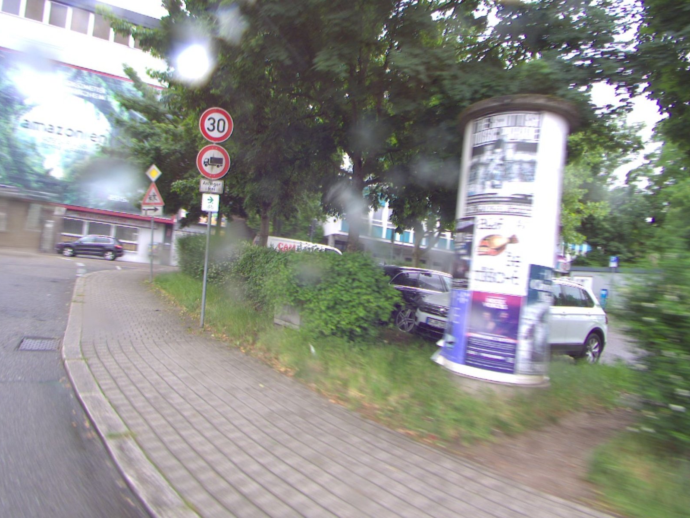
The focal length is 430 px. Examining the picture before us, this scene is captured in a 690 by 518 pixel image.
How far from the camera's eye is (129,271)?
54.6 feet

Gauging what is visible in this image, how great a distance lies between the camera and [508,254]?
489 centimetres

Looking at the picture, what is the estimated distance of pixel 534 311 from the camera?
15.9 ft

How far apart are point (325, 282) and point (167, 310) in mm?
4299

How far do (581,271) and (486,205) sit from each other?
31.9m

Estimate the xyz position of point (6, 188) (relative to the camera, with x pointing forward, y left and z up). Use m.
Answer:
(25.63, 20.92, 4.17)

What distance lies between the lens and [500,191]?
495 cm

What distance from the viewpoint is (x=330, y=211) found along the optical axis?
1128cm

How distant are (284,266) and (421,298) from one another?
2.55 meters

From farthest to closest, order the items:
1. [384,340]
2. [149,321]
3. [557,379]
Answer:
[149,321] → [384,340] → [557,379]

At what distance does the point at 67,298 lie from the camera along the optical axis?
9590 mm

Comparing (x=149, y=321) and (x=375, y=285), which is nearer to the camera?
(x=375, y=285)

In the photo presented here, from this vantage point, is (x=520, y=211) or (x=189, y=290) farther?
(x=189, y=290)

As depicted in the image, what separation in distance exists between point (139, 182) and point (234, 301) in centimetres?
870

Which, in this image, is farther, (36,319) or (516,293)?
(36,319)

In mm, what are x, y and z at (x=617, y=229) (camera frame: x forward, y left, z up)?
(34306, -21307, 2167)

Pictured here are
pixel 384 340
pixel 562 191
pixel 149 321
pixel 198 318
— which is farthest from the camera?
pixel 198 318

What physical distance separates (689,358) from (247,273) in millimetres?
8527

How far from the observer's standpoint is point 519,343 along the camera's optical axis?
4.80 meters

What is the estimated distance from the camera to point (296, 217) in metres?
17.5

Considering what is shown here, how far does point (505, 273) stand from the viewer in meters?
4.83

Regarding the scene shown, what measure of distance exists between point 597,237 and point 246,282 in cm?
3713

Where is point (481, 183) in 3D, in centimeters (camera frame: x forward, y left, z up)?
(512, -160, 85)
